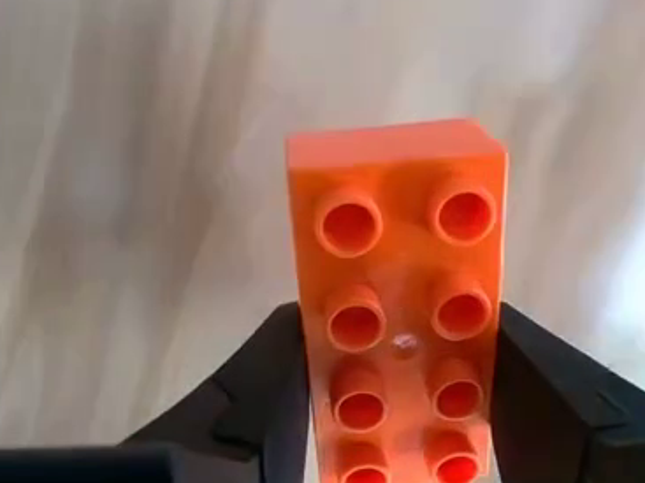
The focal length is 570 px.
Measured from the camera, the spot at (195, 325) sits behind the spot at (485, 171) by 6.6 cm.
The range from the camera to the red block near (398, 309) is 8.8 cm.
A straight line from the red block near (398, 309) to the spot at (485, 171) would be 2.5 cm long.
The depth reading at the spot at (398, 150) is 8.2 cm.
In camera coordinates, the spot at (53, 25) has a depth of 12.1 cm.
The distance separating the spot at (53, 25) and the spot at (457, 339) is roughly 10.5 cm.
